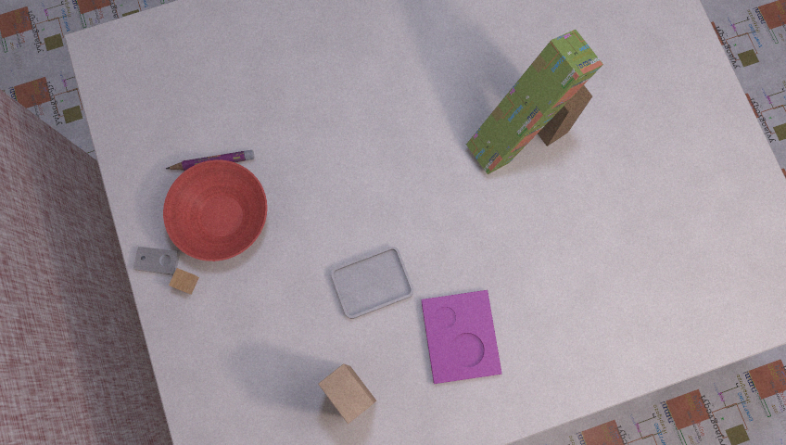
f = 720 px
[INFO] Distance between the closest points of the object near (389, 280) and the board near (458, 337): 15 mm
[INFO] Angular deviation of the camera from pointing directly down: 12 deg
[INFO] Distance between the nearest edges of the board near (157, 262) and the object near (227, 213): 29 mm
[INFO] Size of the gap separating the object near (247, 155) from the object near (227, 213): 28 mm
